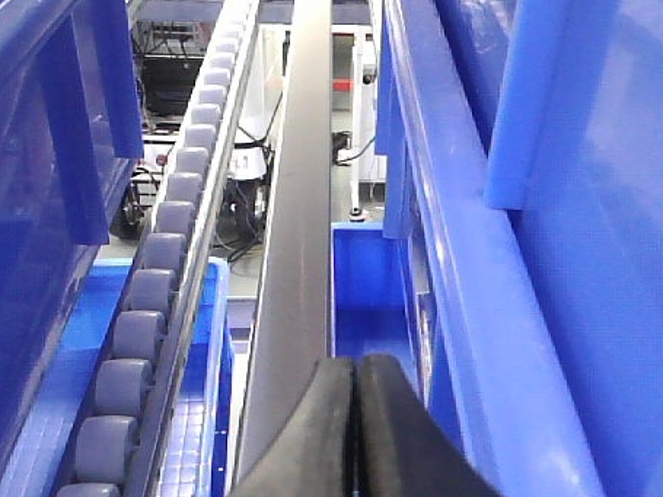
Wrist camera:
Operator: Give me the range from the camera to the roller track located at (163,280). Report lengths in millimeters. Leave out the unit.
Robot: 409
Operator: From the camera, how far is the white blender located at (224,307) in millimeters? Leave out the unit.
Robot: not found
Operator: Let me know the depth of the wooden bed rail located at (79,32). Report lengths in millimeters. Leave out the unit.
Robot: wooden bed rail not visible
